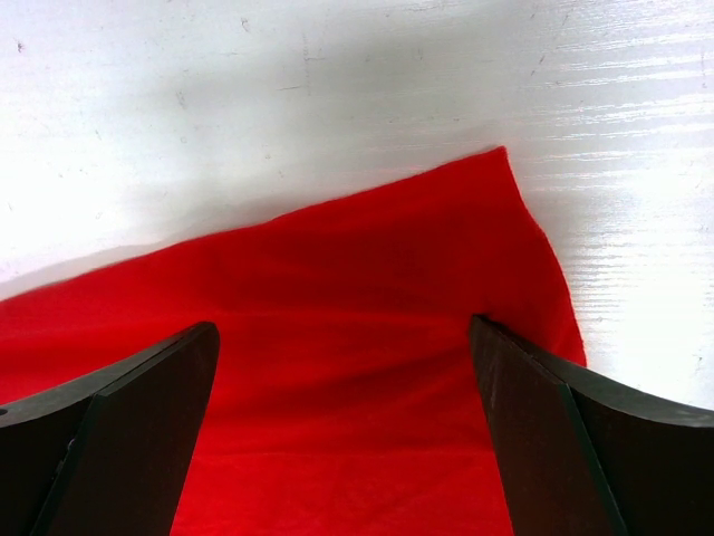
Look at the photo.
- Calculate the distance from the surface at (507, 245) to the surface at (649, 127). Tell me briefly.
- Looks like 0.047 m.
- How far off is the surface at (585, 38) from whoever took this picture? Tell me briefly.
- About 0.105 m from the camera.
- Give the 3D distance separating the surface at (585, 38) and the surface at (306, 505). Tell me briefly.
- Estimated: 0.219 m.
- What is the distance between the camera and the surface at (507, 245)? Tell me briefly.
- Approximately 0.133 m.
- What depth would a depth sensor at the camera report for the surface at (589, 441)? Tell me briefly.
- I'd estimate 0.073 m.
- How much is the distance from the surface at (488, 344) to the surface at (589, 441)? Tell me briefly.
- I'd say 0.058 m.
